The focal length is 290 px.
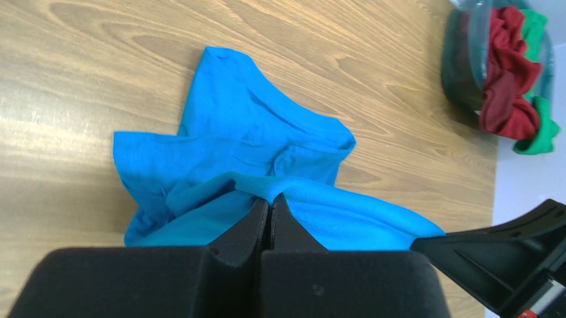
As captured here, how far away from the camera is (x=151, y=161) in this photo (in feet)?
0.835

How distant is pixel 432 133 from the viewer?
52.4cm

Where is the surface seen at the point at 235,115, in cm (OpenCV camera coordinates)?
(-5.1, -4.9, 29.9)

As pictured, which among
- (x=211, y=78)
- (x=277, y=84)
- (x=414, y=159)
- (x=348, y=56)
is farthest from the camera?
(x=414, y=159)

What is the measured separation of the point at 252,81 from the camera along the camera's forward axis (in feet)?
1.010

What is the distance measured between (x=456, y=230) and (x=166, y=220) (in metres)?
0.561

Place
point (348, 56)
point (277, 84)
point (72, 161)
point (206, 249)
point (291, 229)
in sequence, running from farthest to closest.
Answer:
point (348, 56) → point (277, 84) → point (72, 161) → point (291, 229) → point (206, 249)

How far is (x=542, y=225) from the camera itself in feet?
0.723

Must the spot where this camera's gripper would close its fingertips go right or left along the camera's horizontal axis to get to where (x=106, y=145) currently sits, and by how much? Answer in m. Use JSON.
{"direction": "left", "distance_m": 0.144}

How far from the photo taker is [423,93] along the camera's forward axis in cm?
50.7

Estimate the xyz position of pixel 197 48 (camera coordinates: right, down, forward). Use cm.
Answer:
(-8.5, -11.3, 28.2)

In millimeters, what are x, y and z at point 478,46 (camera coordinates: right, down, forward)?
(315, -191, 463)

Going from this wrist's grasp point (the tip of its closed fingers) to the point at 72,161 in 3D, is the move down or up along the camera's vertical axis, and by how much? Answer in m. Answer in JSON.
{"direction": "up", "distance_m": 0.020}

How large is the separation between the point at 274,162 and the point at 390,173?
22.2 centimetres

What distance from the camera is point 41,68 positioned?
0.215 metres

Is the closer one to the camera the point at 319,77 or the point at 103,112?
the point at 103,112

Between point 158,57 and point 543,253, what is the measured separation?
357 millimetres

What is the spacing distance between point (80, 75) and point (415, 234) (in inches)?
12.44

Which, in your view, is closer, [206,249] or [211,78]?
[206,249]

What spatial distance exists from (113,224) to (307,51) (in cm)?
28.4

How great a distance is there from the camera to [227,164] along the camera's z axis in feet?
0.963

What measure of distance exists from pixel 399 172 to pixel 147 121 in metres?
0.377

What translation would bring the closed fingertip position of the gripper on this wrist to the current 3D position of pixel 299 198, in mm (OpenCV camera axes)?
(14, 1, 14)

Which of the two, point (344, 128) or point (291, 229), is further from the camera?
point (344, 128)

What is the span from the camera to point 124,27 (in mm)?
246

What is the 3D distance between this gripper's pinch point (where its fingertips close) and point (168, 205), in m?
0.140

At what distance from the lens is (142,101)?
0.254 meters
